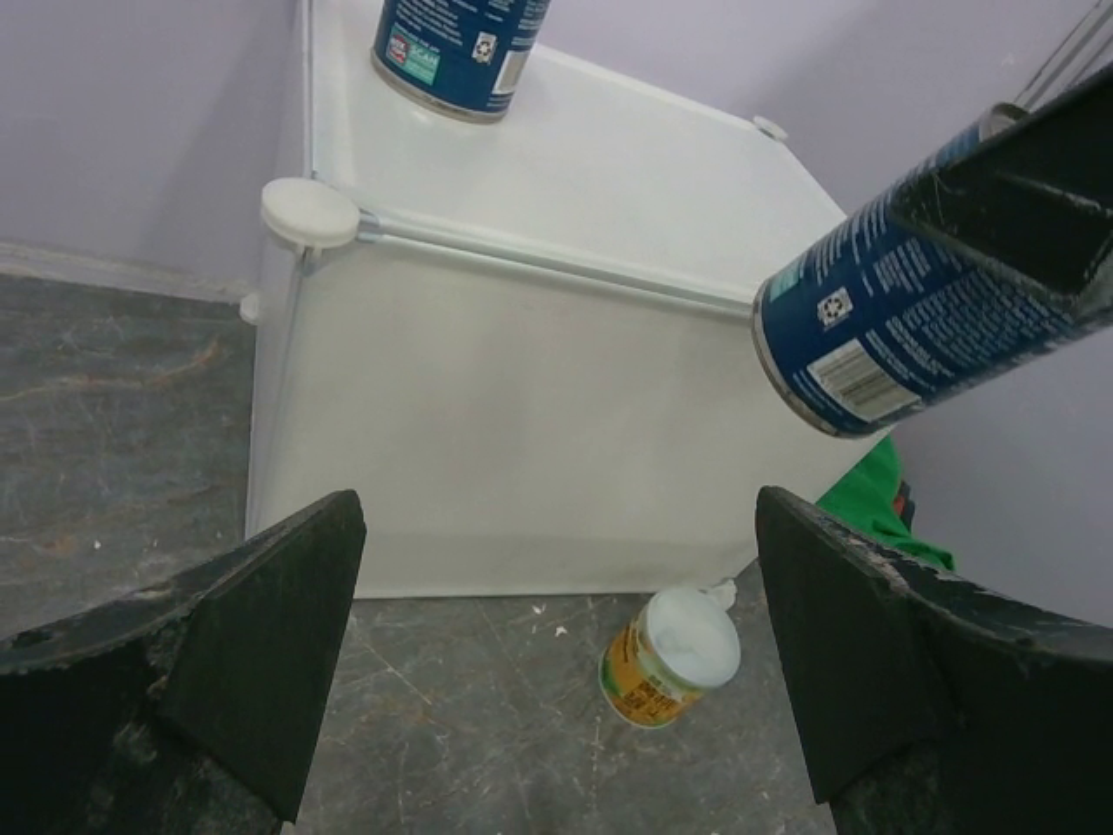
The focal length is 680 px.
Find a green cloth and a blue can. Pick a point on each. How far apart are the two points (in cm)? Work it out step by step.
Green cloth: at (863, 494), depth ≈ 72.8 cm
Blue can: at (454, 56), depth ≈ 35.7 cm
Difference in the image plane ≈ 46.8 cm
Depth difference = 72.8 − 35.7 = 37.1 cm
Distance = √(difference in the image plane² + depth difference²) = √(46.8² + 37.1²) = 59.7 cm
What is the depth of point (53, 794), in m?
0.062
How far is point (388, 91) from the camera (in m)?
0.366
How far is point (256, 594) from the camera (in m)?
0.097
